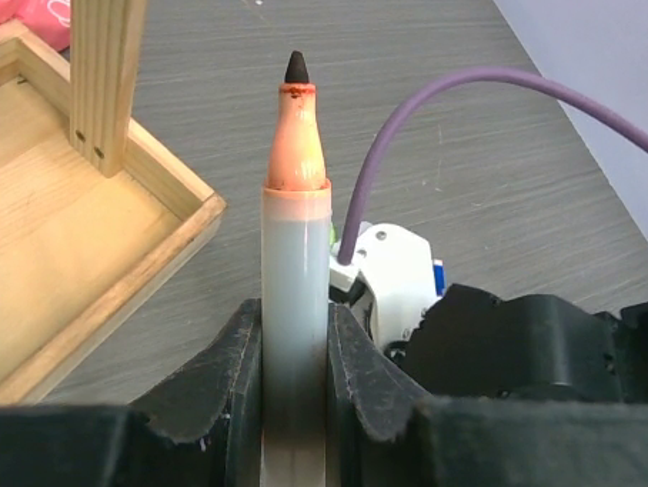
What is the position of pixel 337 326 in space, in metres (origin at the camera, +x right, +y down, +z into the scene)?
(0.003, 0.018, 0.123)

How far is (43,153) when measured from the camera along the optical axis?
0.45 meters

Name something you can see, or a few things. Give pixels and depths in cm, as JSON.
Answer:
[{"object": "uncapped pen", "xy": [296, 277], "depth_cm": 11.2}, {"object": "upright wooden post", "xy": [110, 26], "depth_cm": 33.3}]

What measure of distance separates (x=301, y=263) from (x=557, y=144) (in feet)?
2.36

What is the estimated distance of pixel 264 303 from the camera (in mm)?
116

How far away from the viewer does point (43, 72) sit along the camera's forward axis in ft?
1.47

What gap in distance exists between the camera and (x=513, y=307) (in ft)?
0.69

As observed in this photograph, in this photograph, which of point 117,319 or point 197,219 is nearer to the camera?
point 117,319

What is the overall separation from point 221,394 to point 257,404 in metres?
0.03

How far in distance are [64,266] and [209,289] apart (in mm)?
113

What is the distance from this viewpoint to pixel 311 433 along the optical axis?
0.12m

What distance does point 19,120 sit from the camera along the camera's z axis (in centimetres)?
45.6

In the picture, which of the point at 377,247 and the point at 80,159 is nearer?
the point at 377,247

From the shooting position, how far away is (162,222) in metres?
0.47

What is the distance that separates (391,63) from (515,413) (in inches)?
27.35

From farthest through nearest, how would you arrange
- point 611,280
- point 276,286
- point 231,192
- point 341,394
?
point 611,280 → point 231,192 → point 276,286 → point 341,394

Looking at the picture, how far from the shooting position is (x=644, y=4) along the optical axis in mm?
721

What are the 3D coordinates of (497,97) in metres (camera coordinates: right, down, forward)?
(0.225, -0.189, 0.739)
